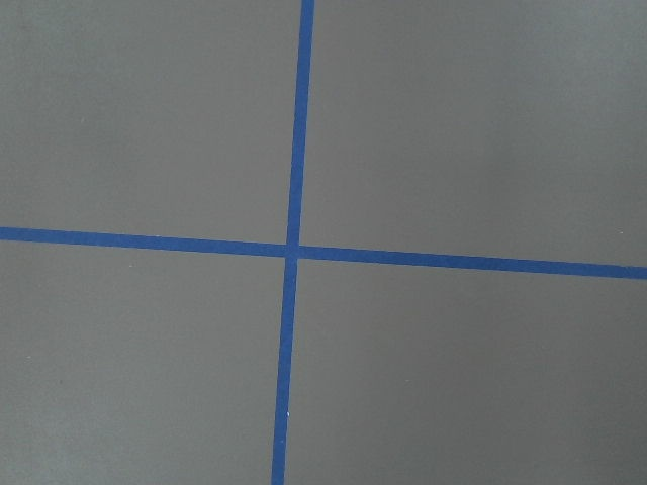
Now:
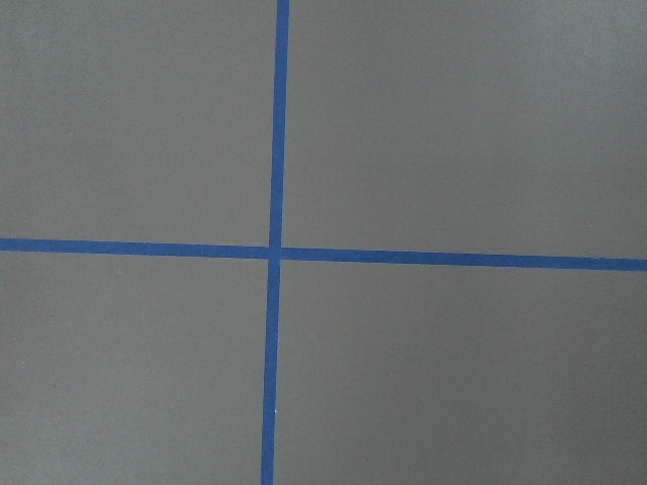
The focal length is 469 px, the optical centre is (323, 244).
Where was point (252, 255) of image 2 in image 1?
[268, 252]
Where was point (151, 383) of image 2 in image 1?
[161, 381]
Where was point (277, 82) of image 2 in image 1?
[300, 72]
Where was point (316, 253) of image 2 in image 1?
[335, 252]
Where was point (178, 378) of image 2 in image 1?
[189, 377]
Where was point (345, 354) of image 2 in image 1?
[361, 357]
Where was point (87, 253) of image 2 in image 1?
[97, 245]
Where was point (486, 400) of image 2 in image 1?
[505, 408]
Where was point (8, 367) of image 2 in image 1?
[14, 361]
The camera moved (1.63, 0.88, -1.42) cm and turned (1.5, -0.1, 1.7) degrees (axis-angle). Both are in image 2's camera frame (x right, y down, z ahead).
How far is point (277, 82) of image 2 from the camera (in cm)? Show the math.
Same point in image 1: (300, 72)
Lens distortion: small
Corrected for the turn = (300, 72) rotated by (-1.5, 0.1, -1.7) degrees = (296, 87)
Disparity in x = 296 − 277 = 19 px
Pixels from centre = 296 − 323 = -27 px
Depth = (focal length × move right − pixels from centre × move ahead) / disparity = (469 × 1.63 − (-27) × (-1.42)) / 19 = (764.47 − 38.34) / 19 = 726.13 / 19 = 38.2 cm
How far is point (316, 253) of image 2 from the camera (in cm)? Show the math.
Same point in image 1: (335, 252)
Lens distortion: small
Corrected for the turn = (335, 252) rotated by (-1.5, 0.1, -1.7) degrees = (336, 264)
Disparity in x = 336 − 316 = 20 px
Pixels from centre = 336 − 323 = 13 px
Depth = (focal length × move right − pixels from centre × move ahead) / disparity = (469 × 1.63 − 13 × (-1.42)) / 20 = (764.47 − (-18.46)) / 20 = 782.93 / 20 = 39.1 cm
